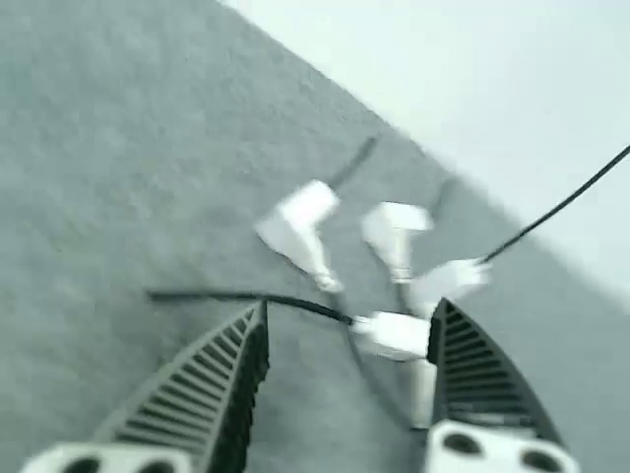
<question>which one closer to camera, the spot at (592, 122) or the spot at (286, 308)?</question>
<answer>The spot at (286, 308).</answer>
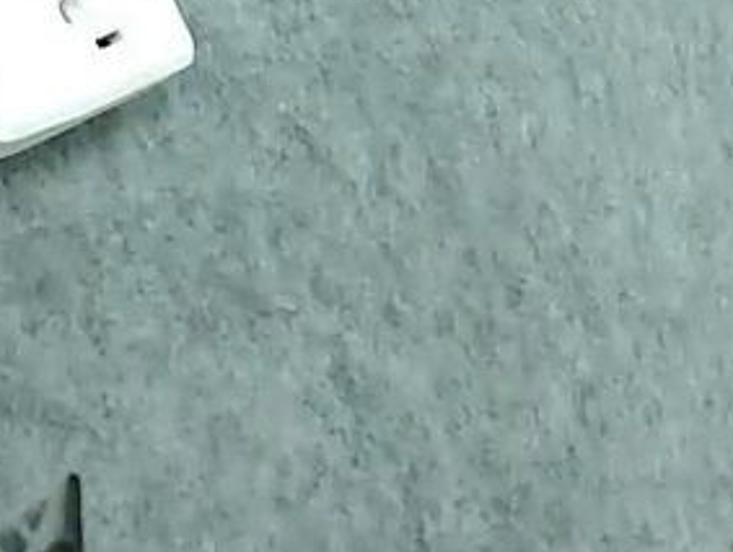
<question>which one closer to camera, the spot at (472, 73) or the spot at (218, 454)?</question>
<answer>The spot at (218, 454).</answer>
